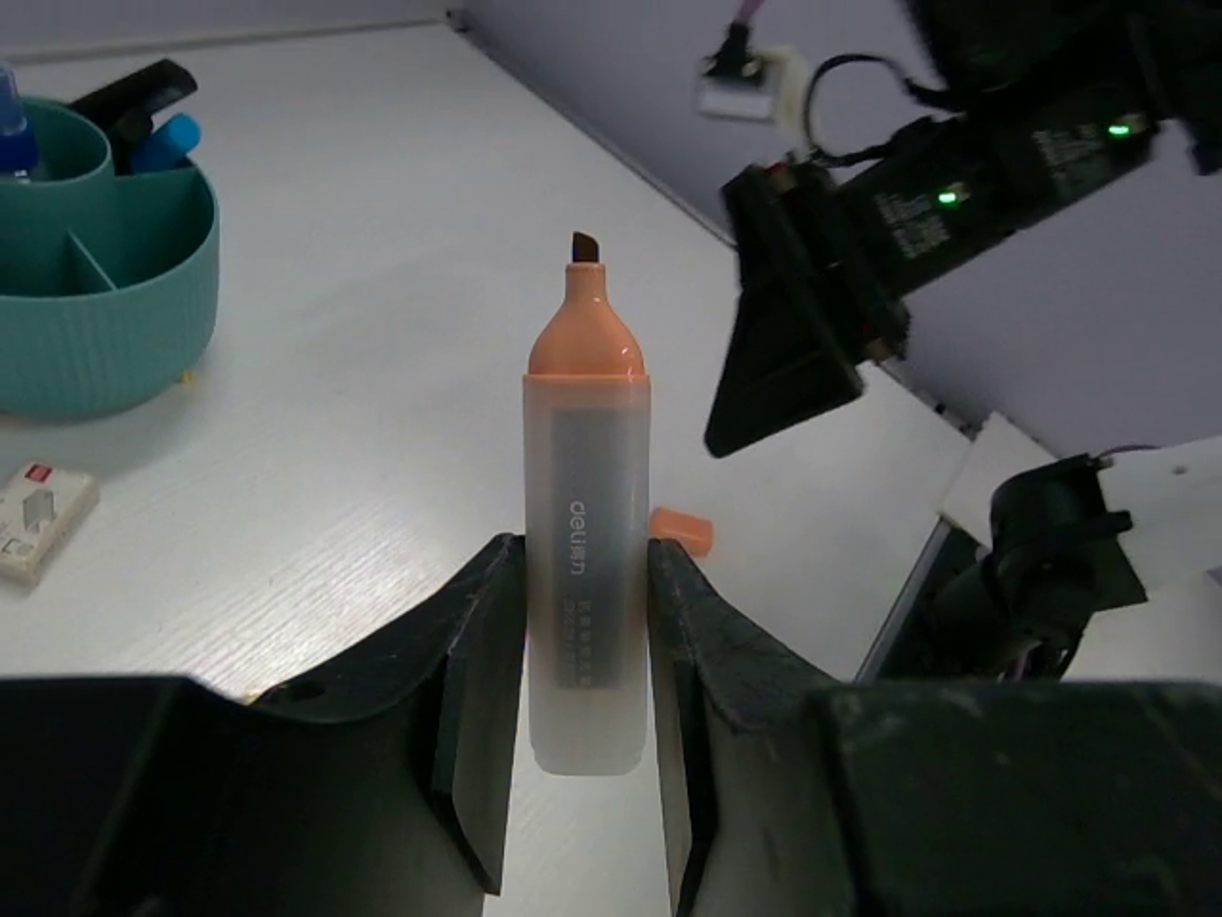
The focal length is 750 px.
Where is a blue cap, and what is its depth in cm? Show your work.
Position in the image: (176, 138)
Endpoints: (137, 173), (196, 121)
Apparent size = sqrt((196 - 137)^2 + (173 - 121)^2) = 79 px
Real size: about 3.9 cm
Distance = focal length * real size / apparent size = 750 * 3.9 / 79 = 37.0 cm
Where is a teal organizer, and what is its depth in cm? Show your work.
Position in the image: (107, 256)
Endpoints: (109, 148), (109, 411)
Apparent size = 411 - 148 = 263 px
Real size: about 12.4 cm
Distance = focal length * real size / apparent size = 750 * 12.4 / 263 = 35.4 cm
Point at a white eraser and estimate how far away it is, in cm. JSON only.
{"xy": [44, 501], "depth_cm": 33.3}
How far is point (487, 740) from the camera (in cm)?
9.6
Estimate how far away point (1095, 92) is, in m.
0.253
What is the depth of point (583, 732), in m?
0.145
